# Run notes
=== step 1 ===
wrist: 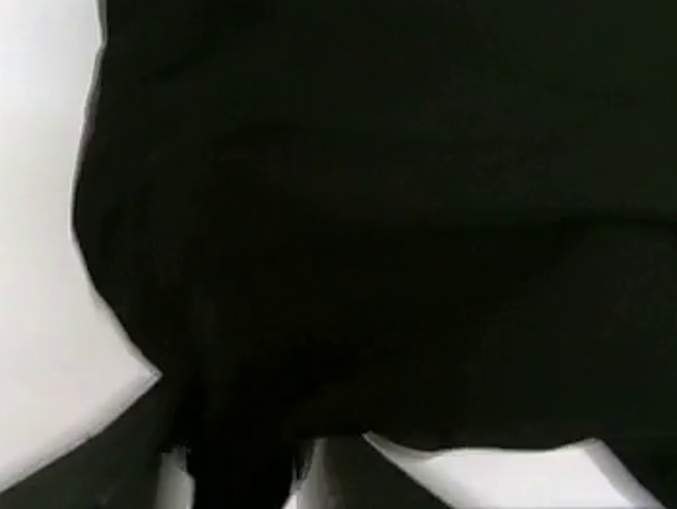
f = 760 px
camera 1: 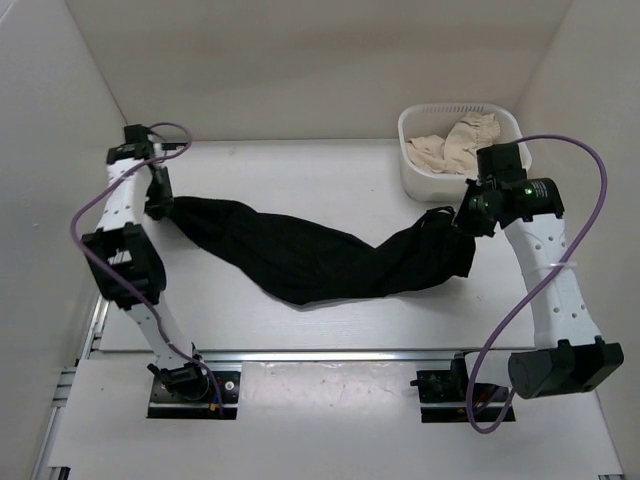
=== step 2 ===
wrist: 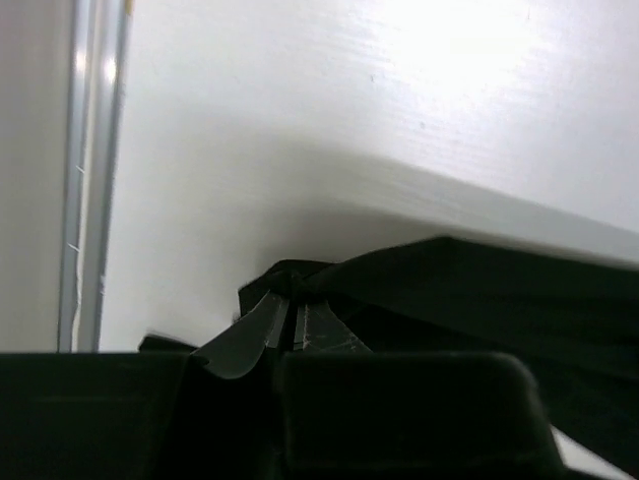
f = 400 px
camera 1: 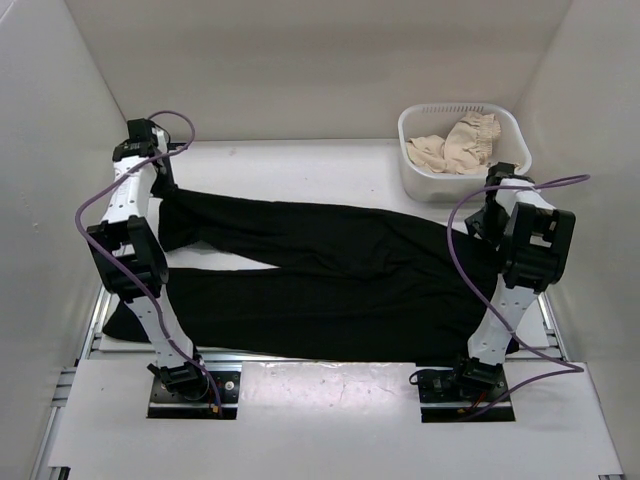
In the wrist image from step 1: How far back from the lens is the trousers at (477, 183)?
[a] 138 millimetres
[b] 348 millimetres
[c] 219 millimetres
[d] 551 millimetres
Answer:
c
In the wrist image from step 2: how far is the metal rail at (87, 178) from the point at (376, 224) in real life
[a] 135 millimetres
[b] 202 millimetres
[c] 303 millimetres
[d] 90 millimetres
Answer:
b
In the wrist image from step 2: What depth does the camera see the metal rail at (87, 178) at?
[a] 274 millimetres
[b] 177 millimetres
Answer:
a
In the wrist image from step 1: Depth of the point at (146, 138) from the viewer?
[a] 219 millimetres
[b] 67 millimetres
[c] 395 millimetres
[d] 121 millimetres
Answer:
a
